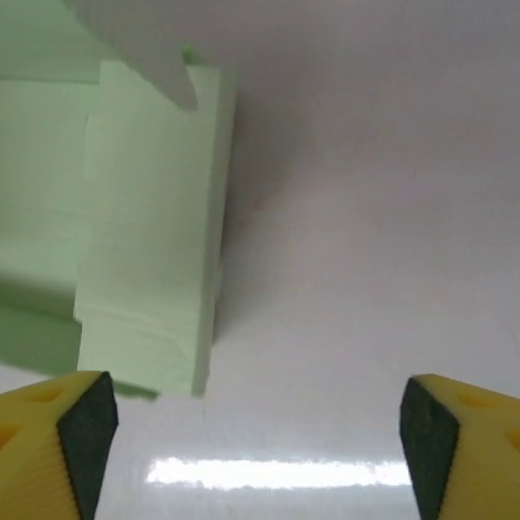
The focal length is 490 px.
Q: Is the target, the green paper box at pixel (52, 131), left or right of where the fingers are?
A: Left.
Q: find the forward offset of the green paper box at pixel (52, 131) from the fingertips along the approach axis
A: 5 in.
